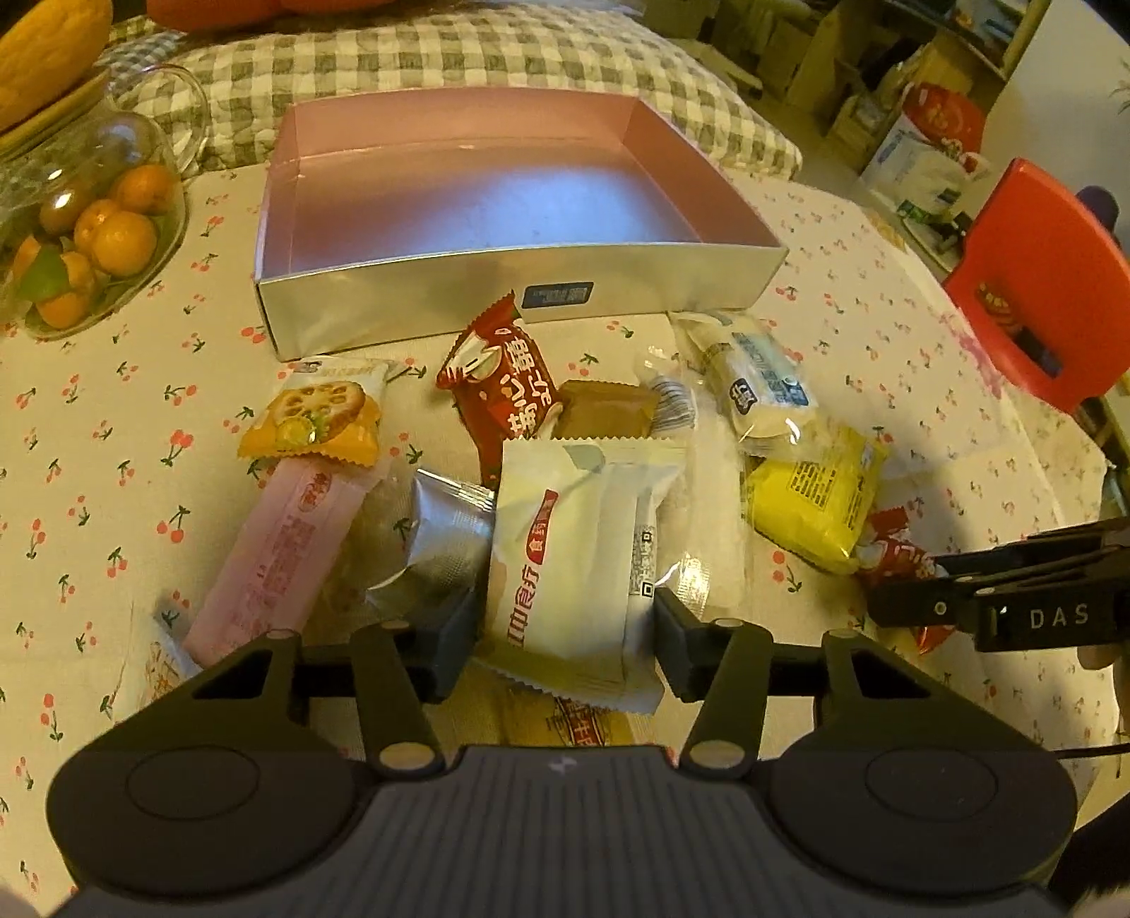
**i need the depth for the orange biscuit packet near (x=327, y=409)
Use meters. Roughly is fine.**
0.17 meters

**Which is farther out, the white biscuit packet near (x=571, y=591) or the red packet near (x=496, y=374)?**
the red packet

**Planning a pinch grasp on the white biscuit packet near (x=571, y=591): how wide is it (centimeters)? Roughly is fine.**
5 centimeters

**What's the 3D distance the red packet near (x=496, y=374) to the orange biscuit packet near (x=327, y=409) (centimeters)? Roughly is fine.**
6 centimeters

